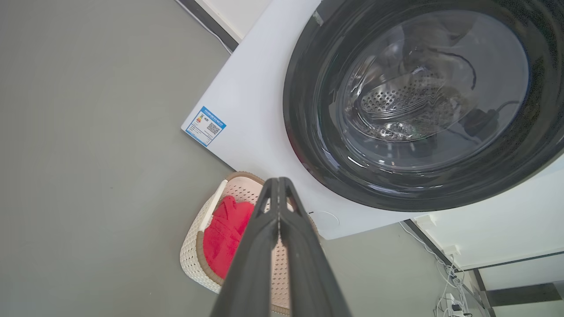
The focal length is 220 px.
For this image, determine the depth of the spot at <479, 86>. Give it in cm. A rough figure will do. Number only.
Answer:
34
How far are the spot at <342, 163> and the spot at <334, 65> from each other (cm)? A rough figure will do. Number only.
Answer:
21
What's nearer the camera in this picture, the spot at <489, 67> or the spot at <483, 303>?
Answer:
spot at <489, 67>
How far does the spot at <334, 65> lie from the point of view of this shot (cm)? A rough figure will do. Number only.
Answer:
36
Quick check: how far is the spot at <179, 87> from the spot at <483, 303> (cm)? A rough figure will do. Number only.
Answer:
242
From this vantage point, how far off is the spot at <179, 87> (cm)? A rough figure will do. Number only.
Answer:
62
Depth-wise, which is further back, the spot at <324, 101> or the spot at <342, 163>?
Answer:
spot at <342, 163>
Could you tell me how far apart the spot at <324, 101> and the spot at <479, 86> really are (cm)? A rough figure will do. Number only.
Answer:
26
